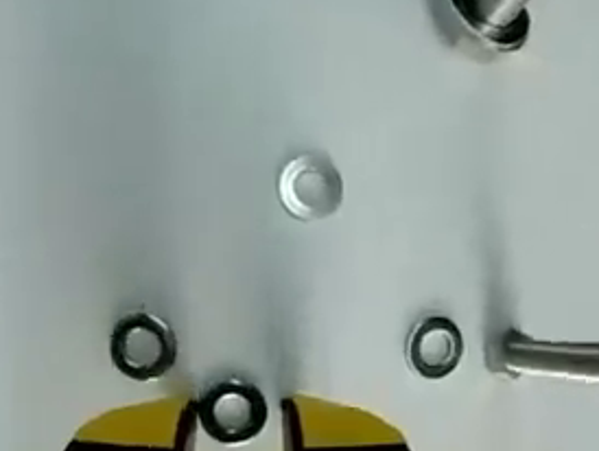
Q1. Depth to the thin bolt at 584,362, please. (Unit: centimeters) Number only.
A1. 9.4

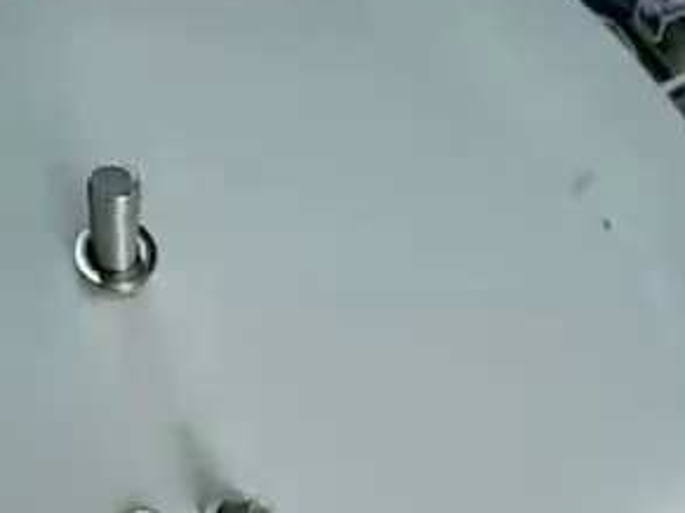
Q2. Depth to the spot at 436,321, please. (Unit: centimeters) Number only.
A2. 26.1

